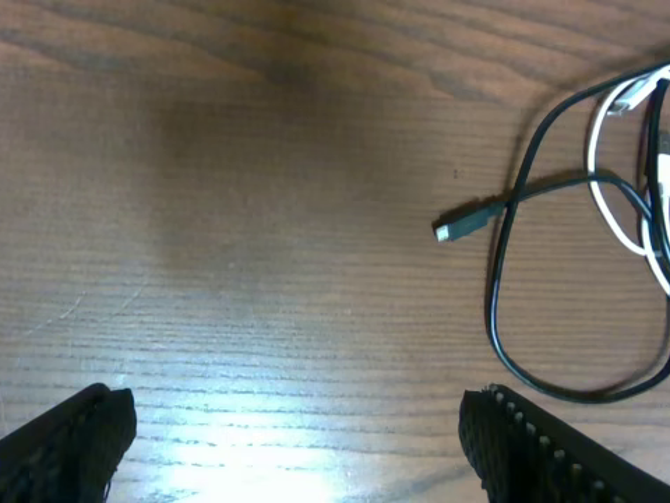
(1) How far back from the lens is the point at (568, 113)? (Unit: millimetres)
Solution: approx. 245 mm
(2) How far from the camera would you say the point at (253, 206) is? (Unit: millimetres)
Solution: approx. 204 mm
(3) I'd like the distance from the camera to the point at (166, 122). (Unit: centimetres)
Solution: approx. 19.3 cm
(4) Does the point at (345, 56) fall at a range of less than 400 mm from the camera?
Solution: yes
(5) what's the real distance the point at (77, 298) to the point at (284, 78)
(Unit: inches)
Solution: approx. 5.2 in
